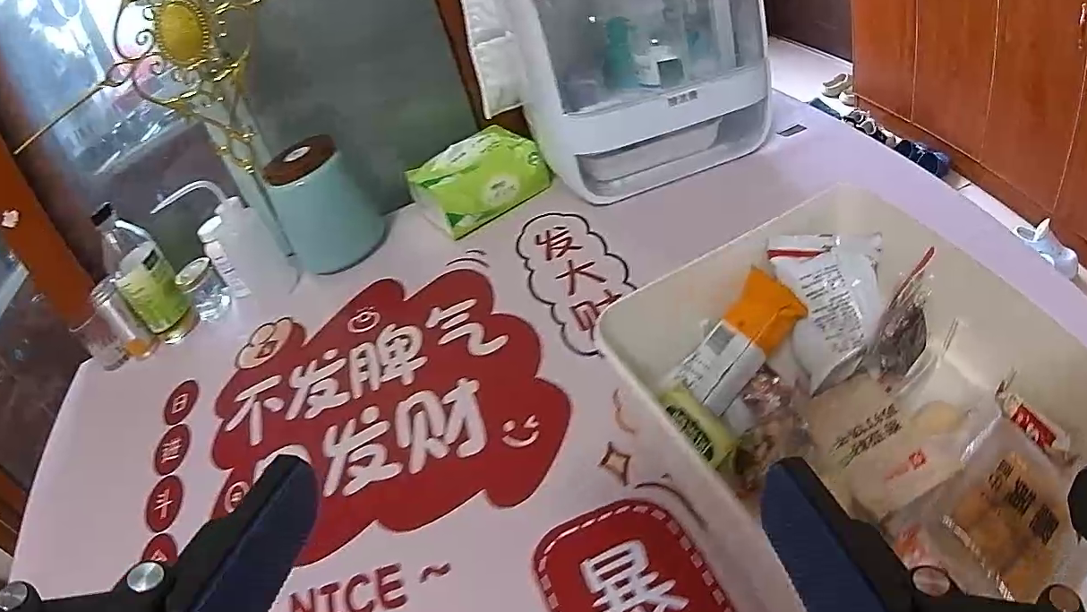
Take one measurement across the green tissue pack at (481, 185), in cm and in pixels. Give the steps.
True span ~ 9.5 cm
Opposite edges: (457, 142), (499, 215)
Span in the image = sqrt((499 - 457)**2 + (215 - 142)**2) = 84 px
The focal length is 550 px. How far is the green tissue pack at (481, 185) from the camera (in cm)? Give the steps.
Depth = focal length * true span / span in the image = 550 * 9.5 / 84 = 62.2 cm
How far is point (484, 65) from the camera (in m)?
0.57
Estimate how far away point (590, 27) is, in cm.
45.2
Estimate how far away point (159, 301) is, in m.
0.57
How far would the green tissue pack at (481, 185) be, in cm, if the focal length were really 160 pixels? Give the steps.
Depth = focal length * true span / span in the image = 160 * 9.5 / 84 = 18.1 cm
